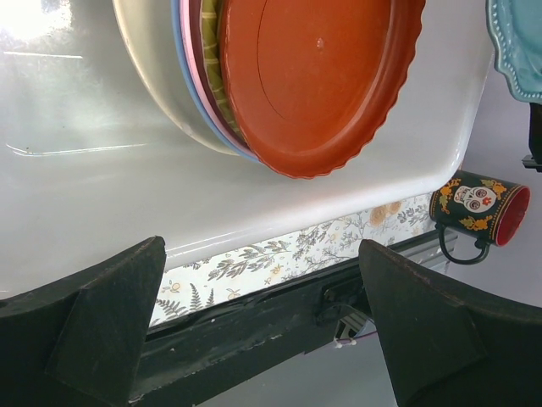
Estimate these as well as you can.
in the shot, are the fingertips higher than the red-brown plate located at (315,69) no
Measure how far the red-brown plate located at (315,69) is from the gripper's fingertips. approximately 5 in
